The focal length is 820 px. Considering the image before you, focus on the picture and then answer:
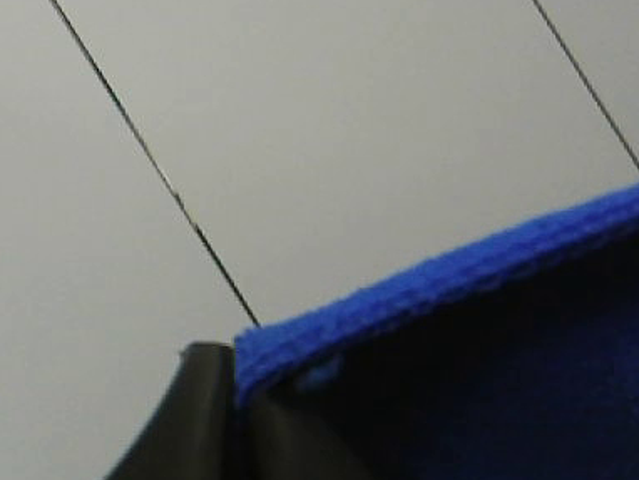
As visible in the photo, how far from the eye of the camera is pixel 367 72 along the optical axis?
80.6 cm

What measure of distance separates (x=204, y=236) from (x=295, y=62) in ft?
0.632

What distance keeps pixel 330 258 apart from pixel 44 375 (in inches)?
11.80

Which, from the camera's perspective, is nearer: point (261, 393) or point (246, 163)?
point (261, 393)

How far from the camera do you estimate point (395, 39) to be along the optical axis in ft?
2.652

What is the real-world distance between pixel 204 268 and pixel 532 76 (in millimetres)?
367

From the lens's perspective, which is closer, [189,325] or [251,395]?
[251,395]

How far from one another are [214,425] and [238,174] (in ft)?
2.346

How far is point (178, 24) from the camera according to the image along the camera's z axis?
31.31 inches

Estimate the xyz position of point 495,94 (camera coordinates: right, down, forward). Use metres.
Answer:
(0.169, -0.141, 0.814)

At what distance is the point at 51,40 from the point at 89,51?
3.9 centimetres

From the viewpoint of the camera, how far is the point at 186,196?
79.8 centimetres

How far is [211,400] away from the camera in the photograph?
9.8cm

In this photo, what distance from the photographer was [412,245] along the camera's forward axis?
810mm

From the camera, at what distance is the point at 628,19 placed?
81.7 centimetres

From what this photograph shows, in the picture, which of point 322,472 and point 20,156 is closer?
point 322,472

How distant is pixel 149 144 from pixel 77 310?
17.6 centimetres

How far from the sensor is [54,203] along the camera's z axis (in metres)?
0.788

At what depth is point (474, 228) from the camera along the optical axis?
813 mm

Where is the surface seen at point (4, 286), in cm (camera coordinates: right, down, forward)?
(-30.7, 4.6, 78.5)

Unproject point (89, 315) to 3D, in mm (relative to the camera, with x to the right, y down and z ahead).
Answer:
(-223, 74, 792)
